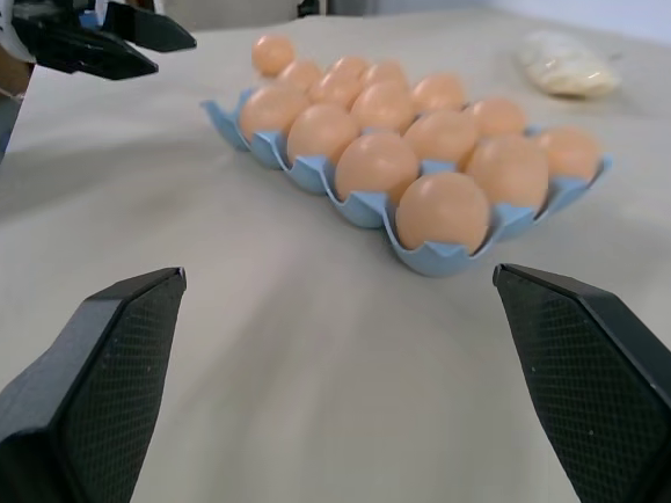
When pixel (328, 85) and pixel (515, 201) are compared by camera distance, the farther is pixel (328, 85).
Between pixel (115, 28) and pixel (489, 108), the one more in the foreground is pixel (489, 108).
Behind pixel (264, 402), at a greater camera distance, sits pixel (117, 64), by 12.5cm.
